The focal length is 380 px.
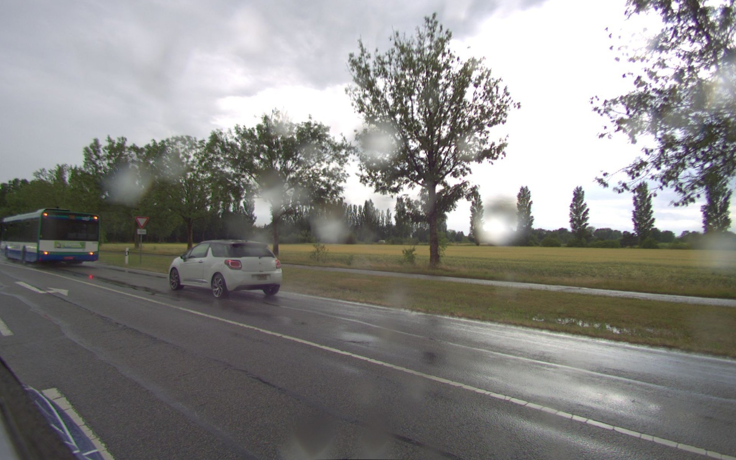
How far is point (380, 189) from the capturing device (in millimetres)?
20673

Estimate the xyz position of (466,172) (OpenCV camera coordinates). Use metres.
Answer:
(5.42, -2.87, 19.92)

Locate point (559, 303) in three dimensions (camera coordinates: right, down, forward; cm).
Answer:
(499, 184, 965)

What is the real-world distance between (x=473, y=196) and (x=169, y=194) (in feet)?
112

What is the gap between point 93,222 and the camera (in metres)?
19.1

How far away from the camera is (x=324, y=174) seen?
2824 centimetres

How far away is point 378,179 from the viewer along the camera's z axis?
1804 centimetres

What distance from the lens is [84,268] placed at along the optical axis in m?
19.7

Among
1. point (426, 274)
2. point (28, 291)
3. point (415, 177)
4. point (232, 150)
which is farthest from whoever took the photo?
point (232, 150)

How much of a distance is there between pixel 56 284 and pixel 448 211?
16.1 metres

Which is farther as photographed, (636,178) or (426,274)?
(426,274)

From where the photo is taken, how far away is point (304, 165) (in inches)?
1193

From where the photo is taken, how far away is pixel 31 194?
6445 centimetres

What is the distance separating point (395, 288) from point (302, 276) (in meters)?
4.53

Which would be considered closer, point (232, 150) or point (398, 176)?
point (398, 176)

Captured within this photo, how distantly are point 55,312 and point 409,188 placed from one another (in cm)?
1663

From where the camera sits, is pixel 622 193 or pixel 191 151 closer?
pixel 622 193

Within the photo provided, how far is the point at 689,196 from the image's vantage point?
13.3 meters

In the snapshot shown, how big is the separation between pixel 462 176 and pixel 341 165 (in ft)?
40.6

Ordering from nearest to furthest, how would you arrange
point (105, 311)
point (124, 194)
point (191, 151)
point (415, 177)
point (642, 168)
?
point (105, 311) → point (642, 168) → point (415, 177) → point (191, 151) → point (124, 194)

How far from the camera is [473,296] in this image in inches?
431

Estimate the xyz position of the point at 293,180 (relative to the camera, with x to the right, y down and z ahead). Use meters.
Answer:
(-5.69, -3.84, 31.52)

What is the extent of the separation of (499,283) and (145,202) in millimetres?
37146
